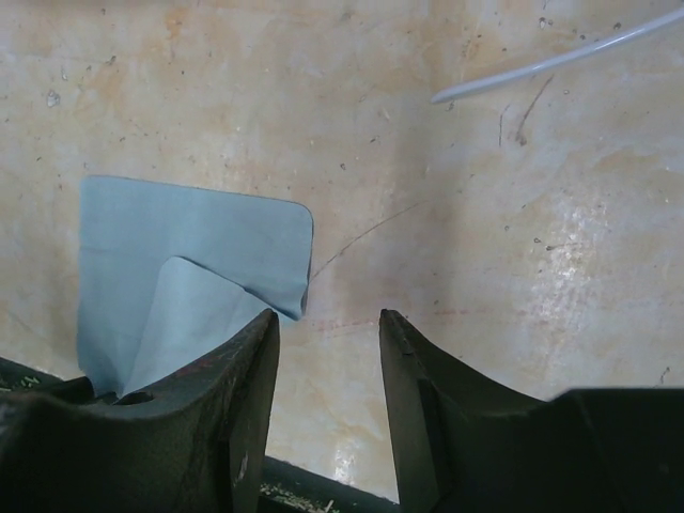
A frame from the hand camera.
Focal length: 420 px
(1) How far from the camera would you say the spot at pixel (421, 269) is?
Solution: Looks like 18.2 cm.
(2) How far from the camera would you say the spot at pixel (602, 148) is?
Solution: Looks like 15.5 cm.
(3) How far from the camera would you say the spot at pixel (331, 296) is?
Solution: Looks like 19.6 cm.
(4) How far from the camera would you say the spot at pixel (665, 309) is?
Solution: Looks like 15.9 cm.
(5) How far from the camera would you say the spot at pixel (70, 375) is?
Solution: Looks like 25.3 cm.
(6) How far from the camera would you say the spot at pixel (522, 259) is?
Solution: Looks like 17.0 cm.
